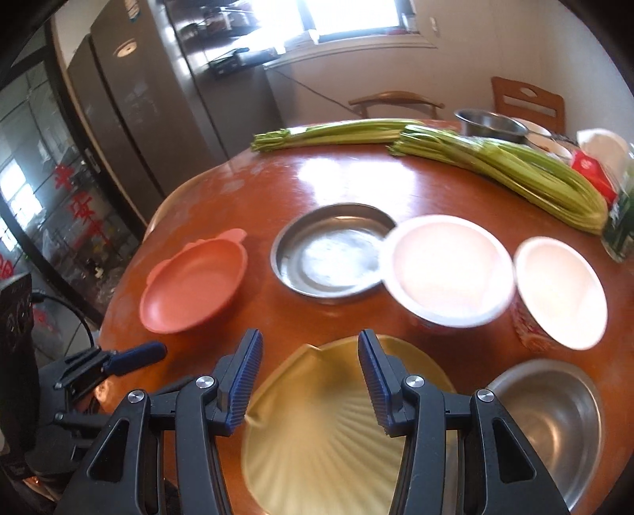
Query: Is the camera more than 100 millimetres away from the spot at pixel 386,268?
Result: yes
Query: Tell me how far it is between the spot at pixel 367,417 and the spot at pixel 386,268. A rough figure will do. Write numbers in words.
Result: one hundred ten millimetres
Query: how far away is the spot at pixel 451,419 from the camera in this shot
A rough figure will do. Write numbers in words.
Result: sixty-four millimetres
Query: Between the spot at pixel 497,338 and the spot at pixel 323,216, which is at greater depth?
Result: the spot at pixel 323,216
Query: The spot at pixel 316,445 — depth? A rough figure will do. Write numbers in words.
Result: one hundred forty-four millimetres
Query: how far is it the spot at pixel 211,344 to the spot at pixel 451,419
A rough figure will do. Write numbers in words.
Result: two hundred twenty-six millimetres
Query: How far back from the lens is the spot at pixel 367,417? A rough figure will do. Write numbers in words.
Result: one hundred fifty millimetres
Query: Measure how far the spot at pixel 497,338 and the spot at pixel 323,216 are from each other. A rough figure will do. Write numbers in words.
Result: two hundred thirty-six millimetres
